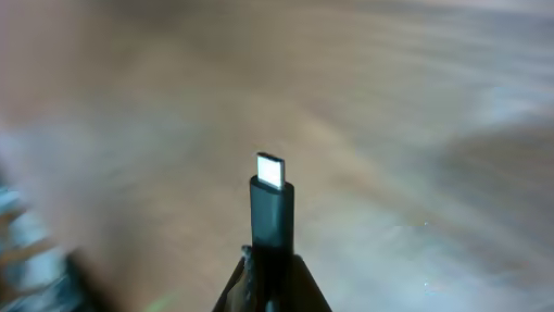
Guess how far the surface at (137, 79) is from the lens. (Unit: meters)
Roughly 0.327 m.
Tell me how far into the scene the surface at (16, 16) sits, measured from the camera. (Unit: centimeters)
Maybe 48.7 cm.
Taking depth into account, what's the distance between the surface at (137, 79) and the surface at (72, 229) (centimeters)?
They're about 29.7 cm apart.
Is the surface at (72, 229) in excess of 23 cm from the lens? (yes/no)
Yes.
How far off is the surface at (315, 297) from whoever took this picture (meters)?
About 0.070 m.
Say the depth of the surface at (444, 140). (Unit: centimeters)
Close to 17.1 cm.
